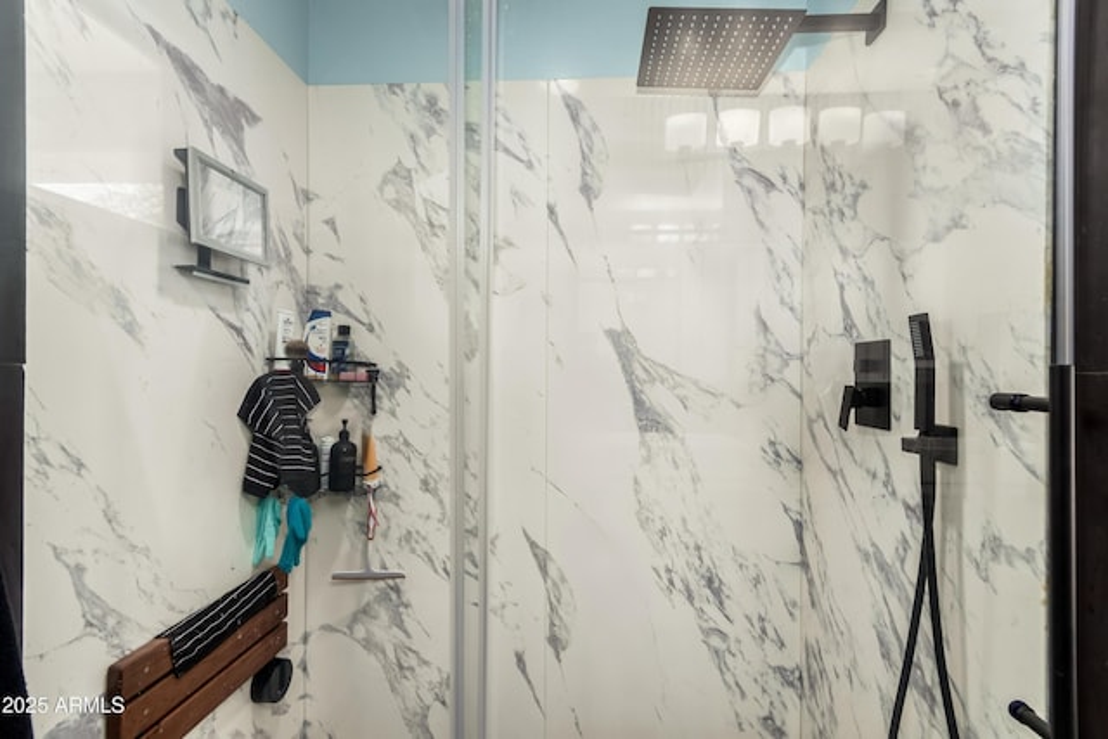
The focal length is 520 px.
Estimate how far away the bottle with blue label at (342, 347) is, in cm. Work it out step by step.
Edges: (342, 323), (339, 376)
Actual size ≈ 10.5 cm
Size in the image = sqrt((342 - 339)^2 + (376 - 323)^2) = 53 px
Depth = focal length * actual size / size in the image = 520 * 10.5 / 53 = 103.0 cm
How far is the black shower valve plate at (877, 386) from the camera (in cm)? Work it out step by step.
Edges: (872, 340), (872, 428)
Actual size ≈ 16.1 cm
Size in the image = 428 - 340 = 88 px
Depth = focal length * actual size / size in the image = 520 * 16.1 / 88 = 95.1 cm
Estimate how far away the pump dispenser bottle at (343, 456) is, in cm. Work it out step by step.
Edges: (346, 419), (342, 493)
Actual size ≈ 14.8 cm
Size in the image = sqrt((346 - 342)^2 + (493 - 419)^2) = 74 px
Depth = focal length * actual size / size in the image = 520 * 14.8 / 74 = 104.0 cm
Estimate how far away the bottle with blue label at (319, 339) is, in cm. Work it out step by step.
Edges: (318, 309), (318, 377)
Actual size ≈ 13.2 cm
Size in the image = 377 - 309 = 68 px
Depth = focal length * actual size / size in the image = 520 * 13.2 / 68 = 100.9 cm
